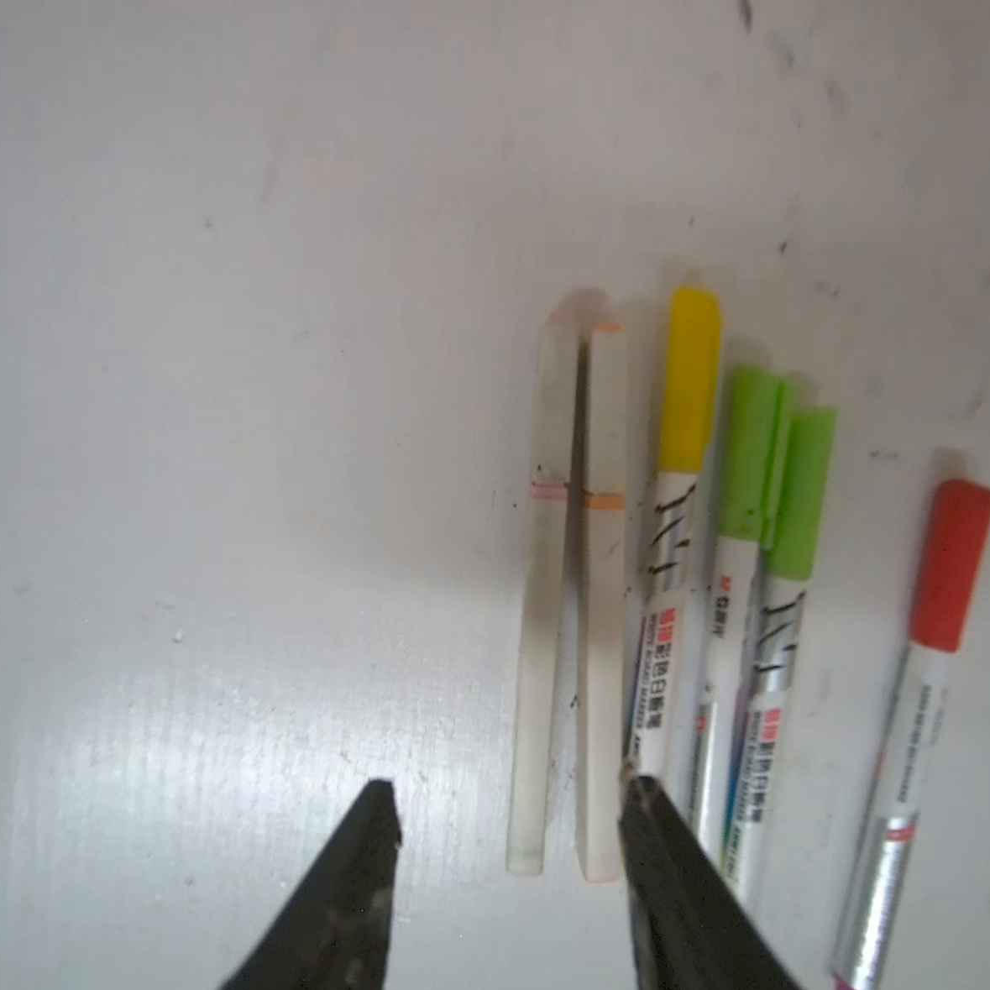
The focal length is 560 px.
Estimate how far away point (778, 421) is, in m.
0.139
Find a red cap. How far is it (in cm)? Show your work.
Location: (964, 501)
Opposite edges: (927, 646), (969, 482)
Span in the image = √((969 - 927)² + (646 - 482)²) = 169 px
Actual span ≈ 4.2 cm
Depth = focal length · actual span / span in the image = 560 · 4.2 / 169 = 13.9 cm
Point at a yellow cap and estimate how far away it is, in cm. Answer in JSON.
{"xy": [695, 309], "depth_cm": 13.7}
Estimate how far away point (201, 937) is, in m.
0.152
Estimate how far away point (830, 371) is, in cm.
15.0
